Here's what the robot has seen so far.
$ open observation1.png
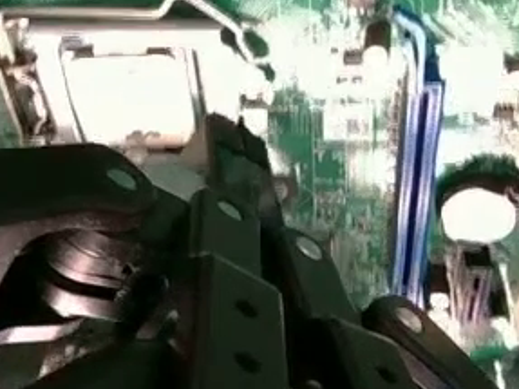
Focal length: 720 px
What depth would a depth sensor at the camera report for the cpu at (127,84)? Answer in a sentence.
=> The z-distance from the camera to the cpu at (127,84) is 7.1in.
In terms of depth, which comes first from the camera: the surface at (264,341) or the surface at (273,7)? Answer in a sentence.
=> The nearer to the camera, of the surface at (264,341) and the surface at (273,7), is the surface at (264,341).
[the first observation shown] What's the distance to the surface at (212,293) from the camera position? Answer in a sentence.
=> Measured from the camera, the surface at (212,293) is 3.7in away.
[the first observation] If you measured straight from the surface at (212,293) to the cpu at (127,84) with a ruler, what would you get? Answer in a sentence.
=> Between the surface at (212,293) and the cpu at (127,84), the distance is 4.0in.
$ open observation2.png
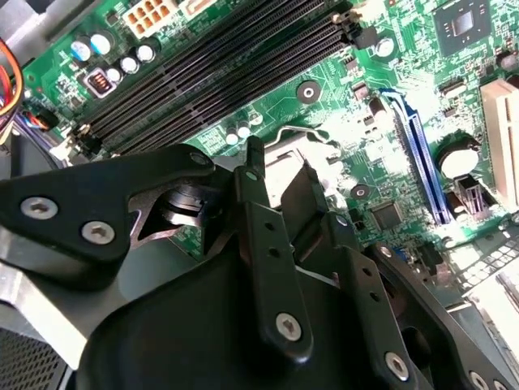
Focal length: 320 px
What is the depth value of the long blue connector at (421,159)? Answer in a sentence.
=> The camera sees the long blue connector at (421,159) at a depth of 6.7in.
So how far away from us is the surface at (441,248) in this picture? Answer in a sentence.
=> From the lens, the surface at (441,248) is about 8.9in away.
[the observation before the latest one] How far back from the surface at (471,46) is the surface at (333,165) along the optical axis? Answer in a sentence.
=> Depth-wise, the surface at (333,165) exceeds the surface at (471,46) by 1.1in.
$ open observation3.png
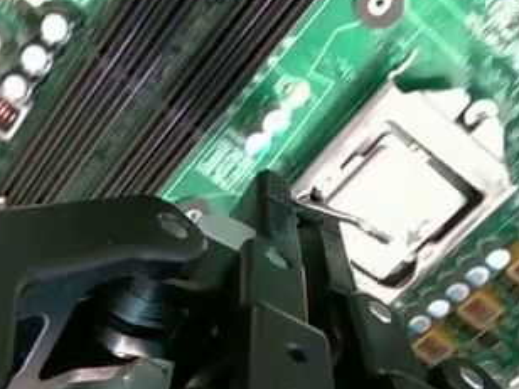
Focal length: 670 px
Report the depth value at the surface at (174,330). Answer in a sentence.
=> The depth at the surface at (174,330) is 4.3in.
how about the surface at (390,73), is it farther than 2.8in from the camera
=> yes
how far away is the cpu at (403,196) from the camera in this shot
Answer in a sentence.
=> Relative to the camera, the cpu at (403,196) sits at a depth of 7.0in.
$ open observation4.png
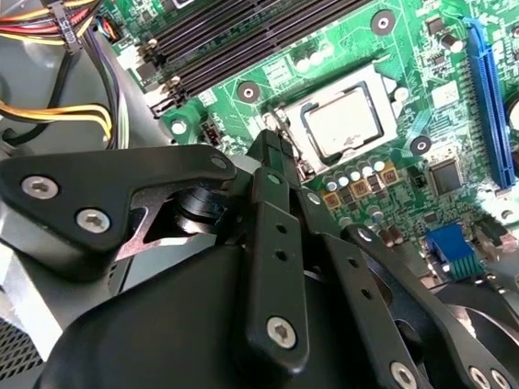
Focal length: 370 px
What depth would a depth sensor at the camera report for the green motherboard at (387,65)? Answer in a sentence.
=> Relative to the camera, the green motherboard at (387,65) sits at a depth of 7.4in.
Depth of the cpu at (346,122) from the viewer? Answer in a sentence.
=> The estimated depth of the cpu at (346,122) from the camera is 7.7in.
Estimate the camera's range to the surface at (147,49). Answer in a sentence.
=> Relative to the camera, the surface at (147,49) sits at a depth of 6.6in.
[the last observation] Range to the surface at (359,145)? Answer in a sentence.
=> Measured from the camera, the surface at (359,145) is 8.1in away.
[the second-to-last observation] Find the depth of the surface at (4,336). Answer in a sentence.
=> The surface at (4,336) lies at roughly 2.9in from the camera.
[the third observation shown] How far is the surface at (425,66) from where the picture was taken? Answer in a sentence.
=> The distance from the camera to the surface at (425,66) comes out to 6.7in.
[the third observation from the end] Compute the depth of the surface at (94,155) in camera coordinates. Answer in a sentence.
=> From the lens, the surface at (94,155) is about 6.2in away.
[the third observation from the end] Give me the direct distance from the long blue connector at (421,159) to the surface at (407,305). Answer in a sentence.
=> Measured point to point, the long blue connector at (421,159) and the surface at (407,305) are 3.8in apart.
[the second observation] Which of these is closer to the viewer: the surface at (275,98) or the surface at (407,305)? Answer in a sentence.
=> Comparing the surface at (275,98) with the surface at (407,305), the nearer to the camera is the surface at (407,305).
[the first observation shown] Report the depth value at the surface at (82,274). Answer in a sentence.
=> From the lens, the surface at (82,274) is about 4.3in away.
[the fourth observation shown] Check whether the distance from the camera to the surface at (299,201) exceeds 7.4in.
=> no
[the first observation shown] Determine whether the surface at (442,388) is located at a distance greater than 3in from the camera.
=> yes
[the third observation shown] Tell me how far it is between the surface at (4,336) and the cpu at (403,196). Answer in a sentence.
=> Between the surface at (4,336) and the cpu at (403,196), the distance is 4.9in.
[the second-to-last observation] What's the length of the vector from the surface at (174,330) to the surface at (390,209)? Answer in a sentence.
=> Measured point to point, the surface at (174,330) and the surface at (390,209) are 3.5in apart.
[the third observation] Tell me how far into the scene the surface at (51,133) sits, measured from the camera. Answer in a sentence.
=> The surface at (51,133) has a depth from the camera of 6.9in.
